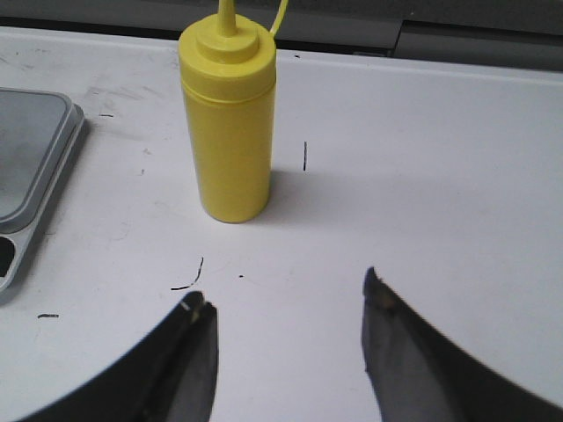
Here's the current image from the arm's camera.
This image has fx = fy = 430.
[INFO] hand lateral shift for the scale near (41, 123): left 215 millimeters
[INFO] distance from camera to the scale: 387 millimeters
